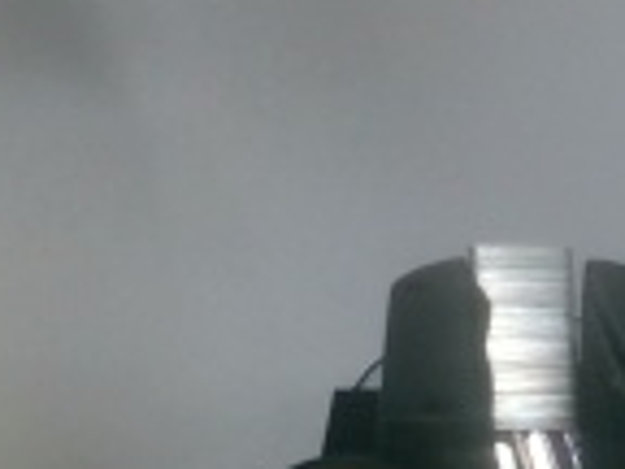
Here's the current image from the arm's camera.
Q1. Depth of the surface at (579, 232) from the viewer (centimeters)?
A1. That's 20.8cm.

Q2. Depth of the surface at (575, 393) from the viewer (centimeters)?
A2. That's 8.7cm.

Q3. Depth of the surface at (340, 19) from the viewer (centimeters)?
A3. That's 26.7cm.

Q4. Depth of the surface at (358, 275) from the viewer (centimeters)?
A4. That's 21.1cm.

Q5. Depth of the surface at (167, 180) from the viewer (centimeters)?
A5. That's 23.8cm.

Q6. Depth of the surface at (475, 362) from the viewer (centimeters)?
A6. That's 8.2cm.

